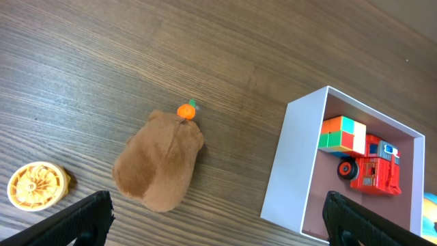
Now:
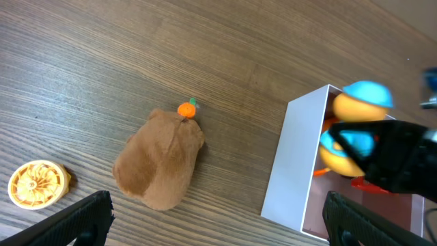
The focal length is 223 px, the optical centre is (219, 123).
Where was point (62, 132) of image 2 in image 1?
[62, 133]
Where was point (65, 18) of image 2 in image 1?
[64, 19]
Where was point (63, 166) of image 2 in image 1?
[63, 167]
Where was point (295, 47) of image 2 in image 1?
[294, 48]
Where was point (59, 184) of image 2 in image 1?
[58, 186]
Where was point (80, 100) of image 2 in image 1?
[79, 101]
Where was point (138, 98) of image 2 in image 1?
[137, 100]
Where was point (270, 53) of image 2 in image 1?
[270, 55]
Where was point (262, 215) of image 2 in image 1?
[261, 216]
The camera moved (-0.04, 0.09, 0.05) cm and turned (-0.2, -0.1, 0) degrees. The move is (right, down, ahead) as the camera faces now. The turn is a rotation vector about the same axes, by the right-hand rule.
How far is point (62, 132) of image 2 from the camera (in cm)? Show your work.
In image 1: (62, 133)
Lens distortion: small
Corrected for the turn = (62, 133) rotated by (0.2, 0.1, 0) degrees = (63, 132)
Parallax in x = 63 − 62 = 1 px, too small to triangulate
Depth by eye ≈ 26.8 cm
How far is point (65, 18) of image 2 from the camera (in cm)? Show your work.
In image 1: (64, 19)
Lens distortion: small
Corrected for the turn = (64, 19) rotated by (0.2, 0.1, 0) degrees = (64, 18)
Parallax in x = 64 − 65 = -1 px, too small to triangulate
Depth by eye ≈ 29.5 cm
